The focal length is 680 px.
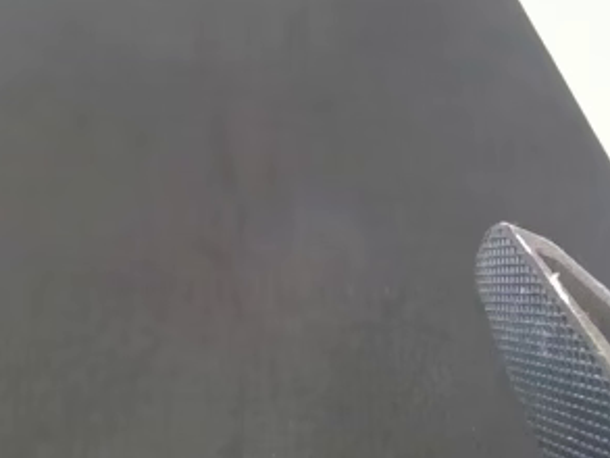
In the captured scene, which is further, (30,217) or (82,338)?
(30,217)

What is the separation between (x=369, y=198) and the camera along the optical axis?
0.424m

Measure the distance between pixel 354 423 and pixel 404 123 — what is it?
23.1cm

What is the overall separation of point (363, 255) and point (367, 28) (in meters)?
0.244

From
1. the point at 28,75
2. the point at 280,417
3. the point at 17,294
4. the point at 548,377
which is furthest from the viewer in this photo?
the point at 28,75

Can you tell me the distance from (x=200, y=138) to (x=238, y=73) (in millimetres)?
80

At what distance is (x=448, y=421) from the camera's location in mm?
327

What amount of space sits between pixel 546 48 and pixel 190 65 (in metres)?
0.274

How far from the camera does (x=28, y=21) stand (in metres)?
0.527

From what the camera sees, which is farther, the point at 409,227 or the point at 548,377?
the point at 409,227

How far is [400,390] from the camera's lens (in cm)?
33.5

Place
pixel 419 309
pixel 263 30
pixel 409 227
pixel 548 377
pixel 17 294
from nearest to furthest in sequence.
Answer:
1. pixel 548 377
2. pixel 17 294
3. pixel 419 309
4. pixel 409 227
5. pixel 263 30

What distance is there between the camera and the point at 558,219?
431 mm

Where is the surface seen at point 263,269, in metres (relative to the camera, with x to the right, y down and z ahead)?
(-0.024, 0.023, 0.376)

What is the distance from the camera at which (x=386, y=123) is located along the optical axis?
47.7cm

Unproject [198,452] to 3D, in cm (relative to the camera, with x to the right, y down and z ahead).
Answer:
(-4.8, 10.1, 29.7)

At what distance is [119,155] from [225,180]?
7.2 cm

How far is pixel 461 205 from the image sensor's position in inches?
16.91

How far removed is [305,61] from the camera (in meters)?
0.521

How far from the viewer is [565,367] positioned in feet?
0.344

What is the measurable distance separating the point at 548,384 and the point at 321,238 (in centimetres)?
29.0

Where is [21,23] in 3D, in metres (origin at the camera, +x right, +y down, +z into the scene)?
(-0.229, -0.167, 0.526)

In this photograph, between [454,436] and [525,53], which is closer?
[454,436]
